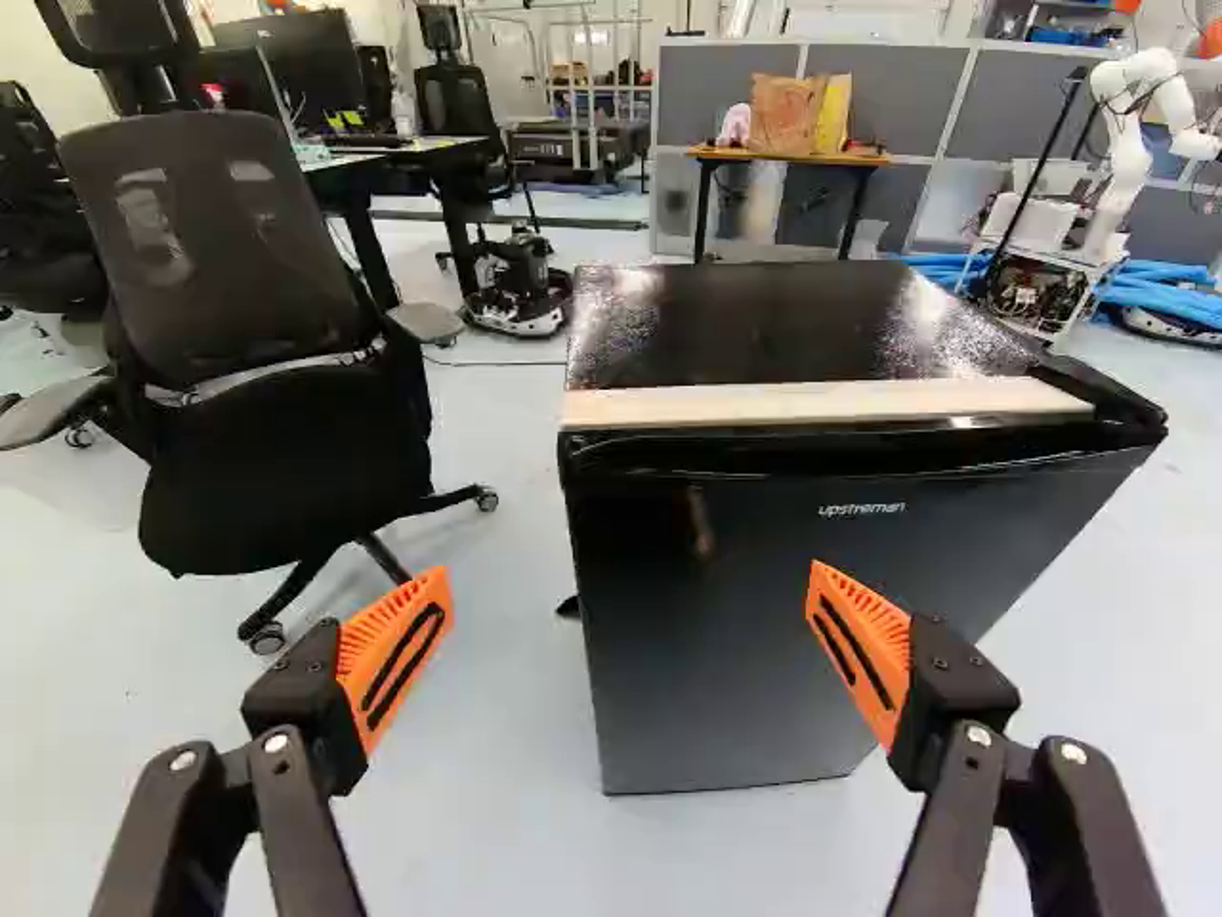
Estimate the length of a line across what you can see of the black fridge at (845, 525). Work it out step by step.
Actual size ≈ 45.0 cm
Edge pixels: (569, 532), (1090, 519)
Size in the image = √((1090 - 569)² + (532 - 519)²) = 521 px
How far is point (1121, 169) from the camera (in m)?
1.792
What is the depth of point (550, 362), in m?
2.154
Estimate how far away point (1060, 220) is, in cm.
199.4
